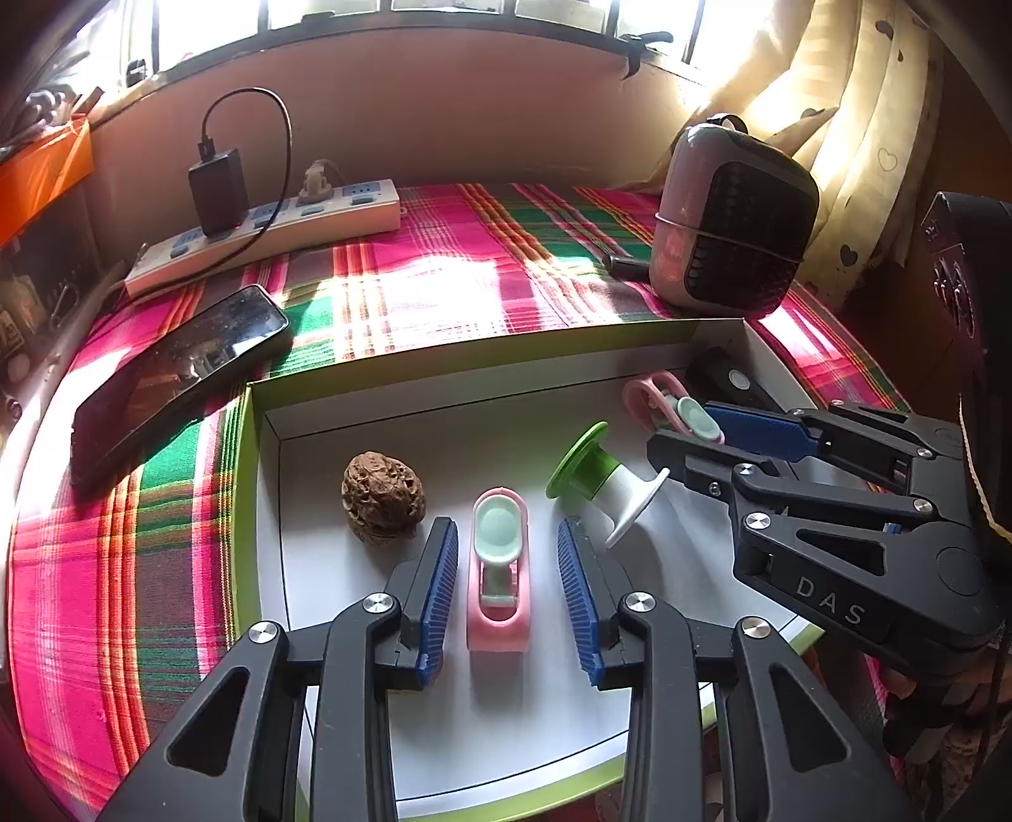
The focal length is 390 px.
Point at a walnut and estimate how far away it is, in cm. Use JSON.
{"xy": [383, 497], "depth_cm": 10.8}
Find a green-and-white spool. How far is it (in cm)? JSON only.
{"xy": [601, 484], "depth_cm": 12.4}
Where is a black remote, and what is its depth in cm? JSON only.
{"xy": [728, 380], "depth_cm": 16.7}
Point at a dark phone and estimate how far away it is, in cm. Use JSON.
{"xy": [184, 374], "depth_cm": 15.1}
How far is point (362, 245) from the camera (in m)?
0.25
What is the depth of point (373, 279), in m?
0.23
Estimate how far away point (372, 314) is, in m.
0.20
